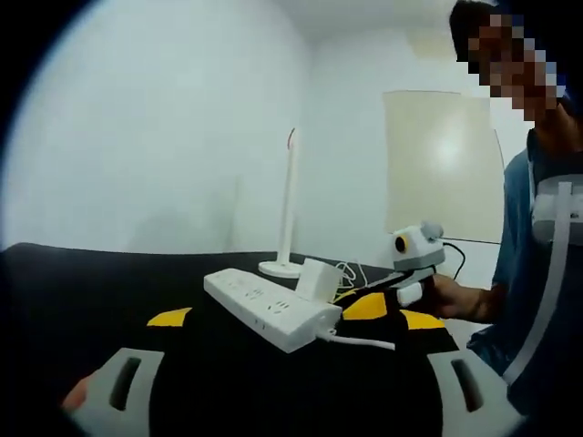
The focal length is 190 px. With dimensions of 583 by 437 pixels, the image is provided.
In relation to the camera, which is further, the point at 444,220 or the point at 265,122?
the point at 265,122

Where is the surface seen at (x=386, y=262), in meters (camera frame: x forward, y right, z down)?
(0.747, 0.395, 0.168)

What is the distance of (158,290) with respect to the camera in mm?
231

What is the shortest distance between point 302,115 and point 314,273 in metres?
1.126

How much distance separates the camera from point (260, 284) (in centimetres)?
25.7

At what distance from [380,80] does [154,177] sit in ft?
3.840

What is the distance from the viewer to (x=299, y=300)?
204 millimetres

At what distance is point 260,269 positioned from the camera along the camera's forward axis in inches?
19.97

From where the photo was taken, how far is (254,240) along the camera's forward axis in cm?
82.7

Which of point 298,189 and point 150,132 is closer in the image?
point 150,132

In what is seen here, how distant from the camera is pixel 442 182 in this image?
24.51 inches

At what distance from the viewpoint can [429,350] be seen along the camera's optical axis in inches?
2.15

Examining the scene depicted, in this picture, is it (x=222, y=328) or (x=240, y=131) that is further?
(x=240, y=131)

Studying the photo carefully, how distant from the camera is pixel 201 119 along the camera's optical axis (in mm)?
559

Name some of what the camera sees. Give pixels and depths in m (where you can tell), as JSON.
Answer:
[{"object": "power strip", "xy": [271, 311], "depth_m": 0.189}, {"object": "black worktop", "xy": [82, 291]}]

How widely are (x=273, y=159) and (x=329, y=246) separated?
49.7 centimetres

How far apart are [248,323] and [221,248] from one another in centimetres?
54.4

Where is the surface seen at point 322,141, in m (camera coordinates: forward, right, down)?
(0.979, 0.156, -0.445)
